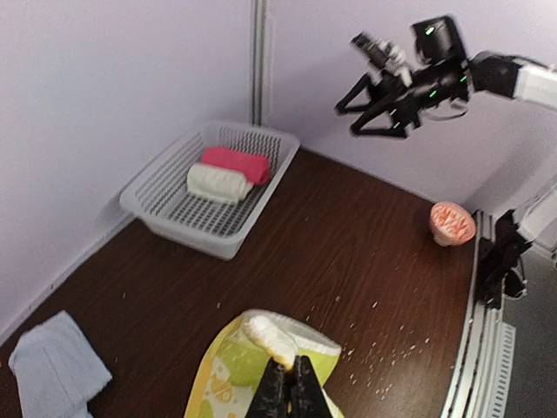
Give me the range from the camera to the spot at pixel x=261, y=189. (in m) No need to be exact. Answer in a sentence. Seen from the camera, the spot at pixel x=261, y=189 lies at a depth of 0.68 m.
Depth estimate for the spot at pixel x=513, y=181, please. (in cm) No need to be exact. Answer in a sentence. The distance between the lens and the spot at pixel x=513, y=181 is 60 cm.
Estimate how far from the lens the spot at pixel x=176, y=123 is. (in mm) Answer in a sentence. Relative to the camera, the spot at pixel x=176, y=123 sits at a depth of 633 mm.
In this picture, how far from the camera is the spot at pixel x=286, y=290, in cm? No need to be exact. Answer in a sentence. In this image, the depth of the spot at pixel x=286, y=290 is roughly 50 cm.
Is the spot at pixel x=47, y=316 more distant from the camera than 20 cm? Yes.
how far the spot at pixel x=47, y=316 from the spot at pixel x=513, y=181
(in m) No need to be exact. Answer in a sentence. Going straight from the spot at pixel x=47, y=316 to the spot at pixel x=513, y=181 covers 1.10 m.
